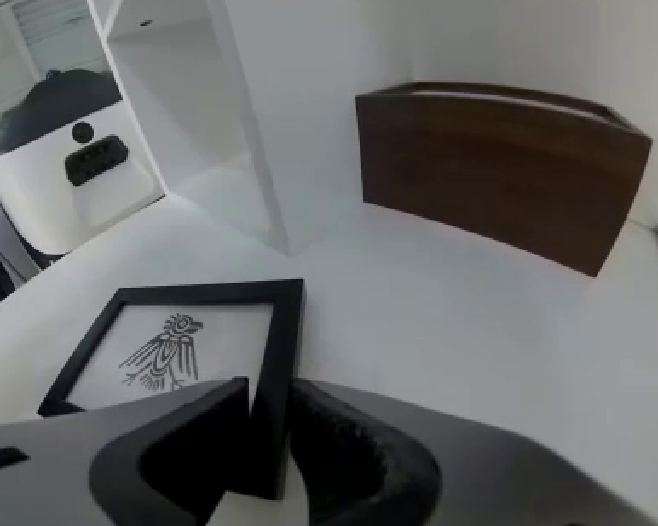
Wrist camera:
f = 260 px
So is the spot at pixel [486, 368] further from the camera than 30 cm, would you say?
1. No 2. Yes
1.
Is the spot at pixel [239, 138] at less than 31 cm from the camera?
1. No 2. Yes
1.
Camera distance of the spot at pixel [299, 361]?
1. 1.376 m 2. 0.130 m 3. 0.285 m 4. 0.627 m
2.
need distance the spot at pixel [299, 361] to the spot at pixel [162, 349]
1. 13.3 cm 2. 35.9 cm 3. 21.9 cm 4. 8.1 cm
4.
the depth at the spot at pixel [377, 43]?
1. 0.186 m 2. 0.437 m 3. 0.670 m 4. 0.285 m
1.
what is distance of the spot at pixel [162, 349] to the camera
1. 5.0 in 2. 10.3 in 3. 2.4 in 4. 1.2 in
1.
